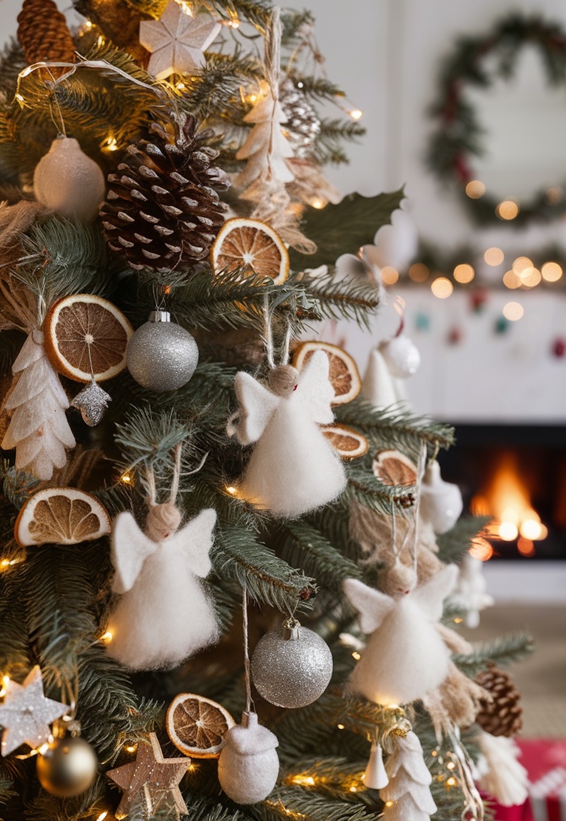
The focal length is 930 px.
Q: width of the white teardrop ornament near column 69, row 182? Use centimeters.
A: 4.4
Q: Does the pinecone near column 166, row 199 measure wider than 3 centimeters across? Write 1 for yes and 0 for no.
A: 1
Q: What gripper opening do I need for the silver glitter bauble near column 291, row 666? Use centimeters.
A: 4.8
